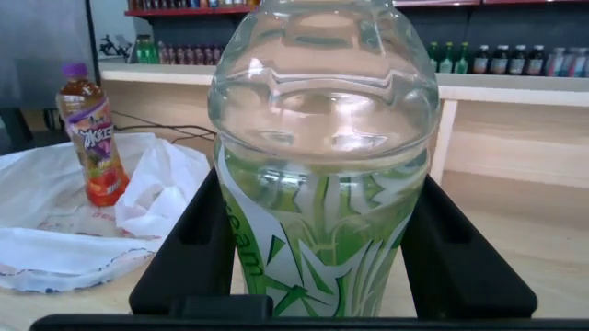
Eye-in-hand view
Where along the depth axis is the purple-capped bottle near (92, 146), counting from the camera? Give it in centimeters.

I'd estimate 43.3 cm.

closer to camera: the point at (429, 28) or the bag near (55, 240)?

the bag near (55, 240)

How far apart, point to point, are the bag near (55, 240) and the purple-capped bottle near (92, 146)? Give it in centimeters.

approx 15.3 cm

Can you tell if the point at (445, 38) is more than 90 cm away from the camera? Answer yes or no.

yes

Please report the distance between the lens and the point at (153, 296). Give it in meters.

I'd estimate 0.065 m.

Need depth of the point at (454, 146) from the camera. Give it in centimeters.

About 53.7 cm.

